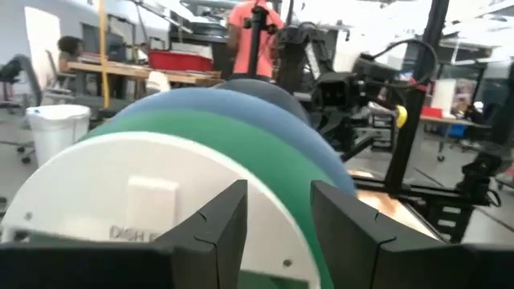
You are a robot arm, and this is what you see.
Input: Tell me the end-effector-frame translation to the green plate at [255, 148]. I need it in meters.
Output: left by 0.012 metres, up by 0.006 metres, forward by 0.036 metres
